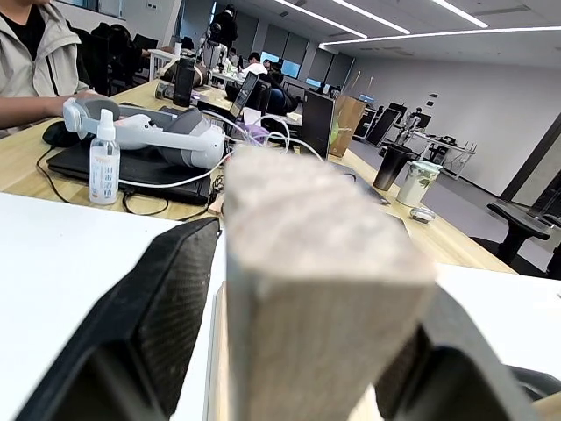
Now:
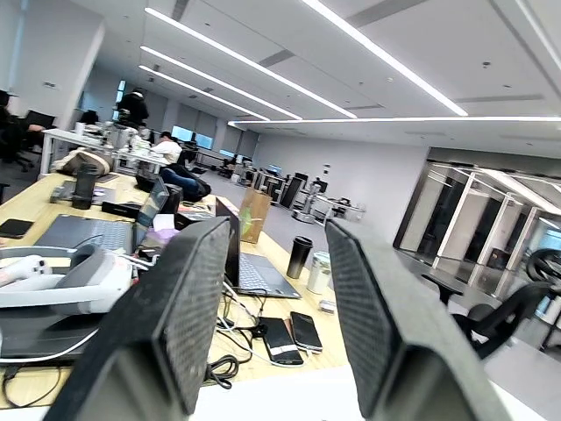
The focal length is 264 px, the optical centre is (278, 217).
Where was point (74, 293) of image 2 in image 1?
[178, 139]
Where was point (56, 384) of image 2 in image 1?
[165, 208]
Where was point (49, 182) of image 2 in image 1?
[155, 84]
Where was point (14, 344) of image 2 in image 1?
[132, 172]
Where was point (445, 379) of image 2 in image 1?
on the gripper
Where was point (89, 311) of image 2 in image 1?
[191, 164]
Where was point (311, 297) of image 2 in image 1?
[401, 207]
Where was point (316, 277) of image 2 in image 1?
[410, 188]
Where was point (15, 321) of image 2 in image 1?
[132, 159]
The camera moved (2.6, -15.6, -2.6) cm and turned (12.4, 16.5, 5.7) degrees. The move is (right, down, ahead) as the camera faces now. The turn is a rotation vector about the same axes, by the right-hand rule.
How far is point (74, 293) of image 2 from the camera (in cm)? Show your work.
Same point in image 1: (178, 139)
Lens distortion: small
Corrected for the turn = (178, 139) rotated by (-12.4, -16.5, -5.7) degrees = (78, 206)
Disparity in y = 206 - 293 = -87 px
Pixels from centre = 206 - 217 = -11 px
Depth = (focal length × move down - pixels from centre × move ahead) / disparity = (264 × (-15.6) - (-11) × (-2.6)) / (-87) = (-4118.4 - 28.6) / (-87) = -4147 / (-87) = 47.7 cm
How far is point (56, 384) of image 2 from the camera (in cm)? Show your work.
Same point in image 1: (165, 208)
Lens distortion: small
Corrected for the turn = (165, 208) rotated by (-12.4, -16.5, -5.7) degrees = (57, 288)
Disparity in y = 288 - 384 = -96 px
Pixels from centre = 288 - 217 = 71 px
Depth = (focal length × move down - pixels from centre × move ahead) / disparity = (264 × (-15.6) - 71 × (-2.6)) / (-96) = (-4118.4 - (-184.6)) / (-96) = -3933.8 / (-96) = 41.0 cm
